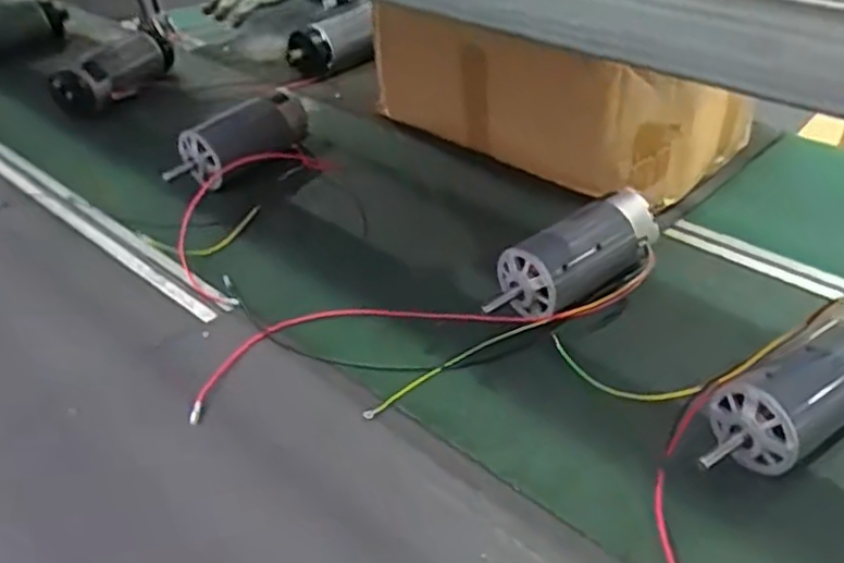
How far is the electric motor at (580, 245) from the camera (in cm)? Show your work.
Opposite edges: (481, 309), (652, 214)
Physical size ≈ 20.4 cm
Apparent size = √((652 - 481)² + (309 - 214)²) = 196 px
Focal length ≈ 740 px
Depth = focal length × physical size / apparent size = 740 × 20.4 / 196 = 77.0 cm
